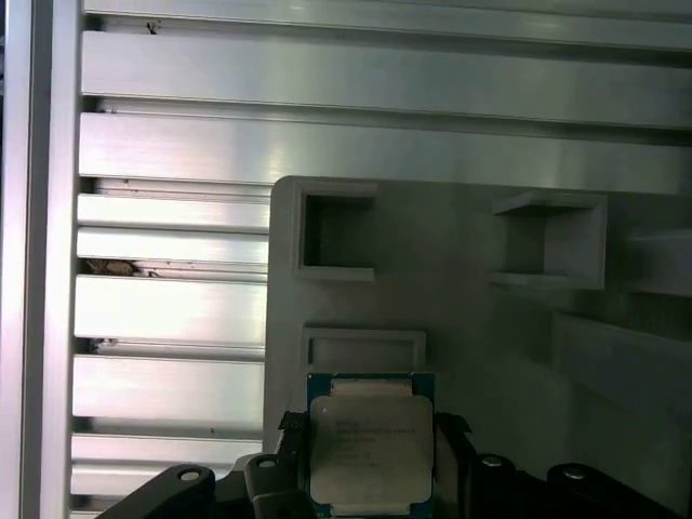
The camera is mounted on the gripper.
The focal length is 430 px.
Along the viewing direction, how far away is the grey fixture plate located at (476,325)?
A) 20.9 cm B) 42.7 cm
A) 20.9 cm
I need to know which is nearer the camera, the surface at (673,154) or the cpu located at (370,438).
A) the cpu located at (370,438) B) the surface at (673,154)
A) the cpu located at (370,438)
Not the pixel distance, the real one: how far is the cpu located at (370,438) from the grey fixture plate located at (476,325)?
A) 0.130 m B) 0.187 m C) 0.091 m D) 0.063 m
C) 0.091 m
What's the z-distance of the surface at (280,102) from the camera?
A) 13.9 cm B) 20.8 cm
B) 20.8 cm
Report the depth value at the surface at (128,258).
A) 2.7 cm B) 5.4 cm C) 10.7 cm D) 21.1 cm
D) 21.1 cm
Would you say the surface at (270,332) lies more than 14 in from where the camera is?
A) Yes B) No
B) No
